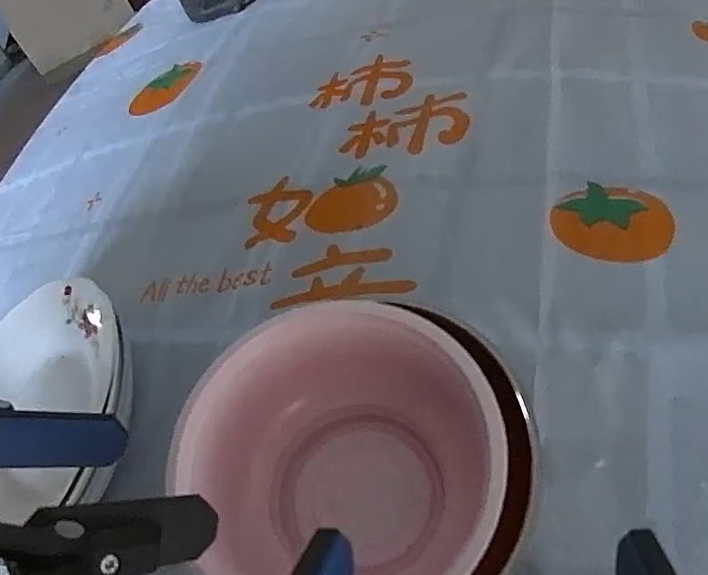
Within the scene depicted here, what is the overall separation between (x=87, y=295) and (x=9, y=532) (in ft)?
0.81

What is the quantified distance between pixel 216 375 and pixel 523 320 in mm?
138

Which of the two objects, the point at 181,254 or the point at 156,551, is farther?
the point at 181,254

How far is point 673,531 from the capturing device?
0.17 meters

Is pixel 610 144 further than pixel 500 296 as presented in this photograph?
Yes

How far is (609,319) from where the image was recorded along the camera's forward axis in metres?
0.23

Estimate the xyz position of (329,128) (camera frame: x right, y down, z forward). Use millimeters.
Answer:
(-21, -114, 394)

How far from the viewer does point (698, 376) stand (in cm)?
20.4

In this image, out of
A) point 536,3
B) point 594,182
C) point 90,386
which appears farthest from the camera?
point 536,3

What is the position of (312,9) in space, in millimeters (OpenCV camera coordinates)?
(-58, -298, 550)

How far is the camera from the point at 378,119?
1.251ft

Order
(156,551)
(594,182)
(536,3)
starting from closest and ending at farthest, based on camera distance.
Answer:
(156,551) < (594,182) < (536,3)

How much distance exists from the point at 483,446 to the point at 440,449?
40 mm

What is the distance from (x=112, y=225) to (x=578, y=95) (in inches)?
14.20

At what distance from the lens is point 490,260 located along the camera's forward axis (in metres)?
0.28

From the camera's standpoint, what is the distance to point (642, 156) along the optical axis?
0.29m

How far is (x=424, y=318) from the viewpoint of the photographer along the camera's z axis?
7.74 inches

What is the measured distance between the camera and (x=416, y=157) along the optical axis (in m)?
0.34

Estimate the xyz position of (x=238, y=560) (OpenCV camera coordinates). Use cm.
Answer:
(-4.5, 9.3, 17.9)

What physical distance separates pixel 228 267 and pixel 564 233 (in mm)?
197

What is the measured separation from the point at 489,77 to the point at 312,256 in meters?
0.18

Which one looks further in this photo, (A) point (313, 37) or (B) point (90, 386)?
(A) point (313, 37)

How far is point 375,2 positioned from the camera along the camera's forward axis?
512mm
